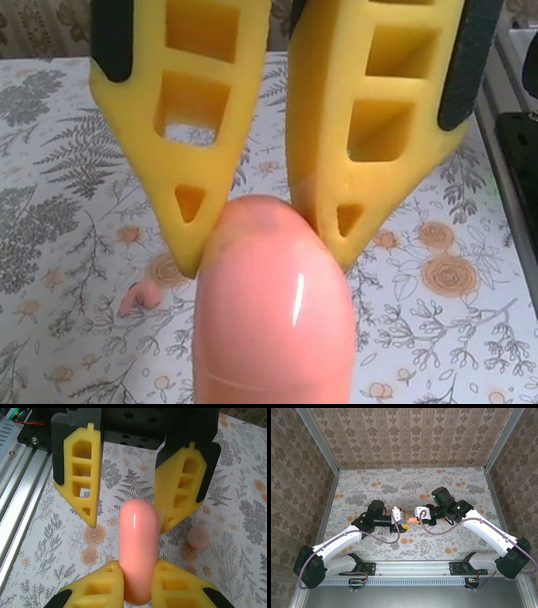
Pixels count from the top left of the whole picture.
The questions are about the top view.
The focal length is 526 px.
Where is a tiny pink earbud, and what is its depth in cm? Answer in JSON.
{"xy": [140, 296], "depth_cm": 36.8}
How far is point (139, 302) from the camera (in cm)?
37.4
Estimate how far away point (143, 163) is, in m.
0.082
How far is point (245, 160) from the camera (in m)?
0.479
